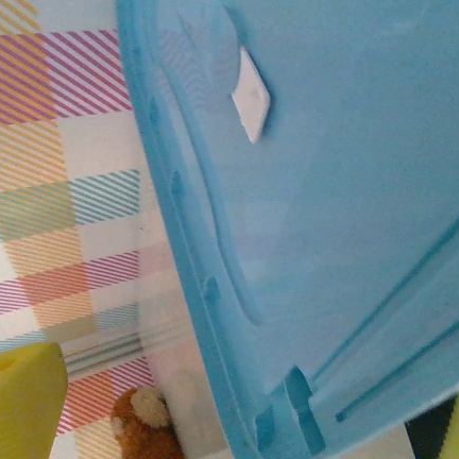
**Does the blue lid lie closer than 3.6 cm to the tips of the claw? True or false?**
False

